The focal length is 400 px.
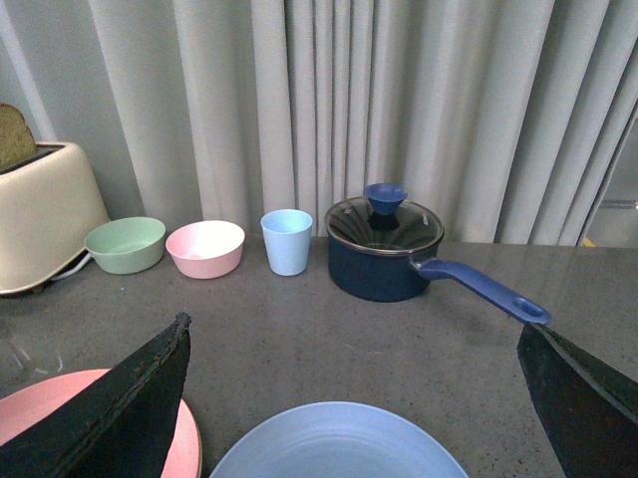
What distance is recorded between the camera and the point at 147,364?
0.262ft

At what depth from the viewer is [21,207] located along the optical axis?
52.3 cm

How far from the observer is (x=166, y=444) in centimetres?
8.9

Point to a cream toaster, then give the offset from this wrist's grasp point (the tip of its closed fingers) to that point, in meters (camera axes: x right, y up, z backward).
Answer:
(41, 213), offset (-0.399, 0.065, -0.452)

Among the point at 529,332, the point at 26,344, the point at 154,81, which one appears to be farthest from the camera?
the point at 154,81

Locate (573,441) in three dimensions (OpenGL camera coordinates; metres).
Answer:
(0.052, -0.041, -0.081)

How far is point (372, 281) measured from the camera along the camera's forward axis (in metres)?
0.540

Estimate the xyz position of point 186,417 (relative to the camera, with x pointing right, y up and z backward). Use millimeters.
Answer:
(-122, -160, -363)

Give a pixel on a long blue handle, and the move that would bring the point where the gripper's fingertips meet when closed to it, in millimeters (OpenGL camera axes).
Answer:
(482, 289), offset (173, -28, -338)

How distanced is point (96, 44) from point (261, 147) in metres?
0.278

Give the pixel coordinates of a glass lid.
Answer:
[384, 224]

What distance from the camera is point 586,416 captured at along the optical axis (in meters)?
0.077

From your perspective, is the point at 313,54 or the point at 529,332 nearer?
the point at 529,332

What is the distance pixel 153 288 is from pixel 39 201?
19.5cm

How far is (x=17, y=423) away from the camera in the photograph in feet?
1.188

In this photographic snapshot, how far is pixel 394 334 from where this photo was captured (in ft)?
1.643

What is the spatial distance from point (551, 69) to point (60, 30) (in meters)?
0.708

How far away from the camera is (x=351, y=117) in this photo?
601 mm

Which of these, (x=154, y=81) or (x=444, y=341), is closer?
(x=444, y=341)

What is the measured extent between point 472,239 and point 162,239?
532 mm
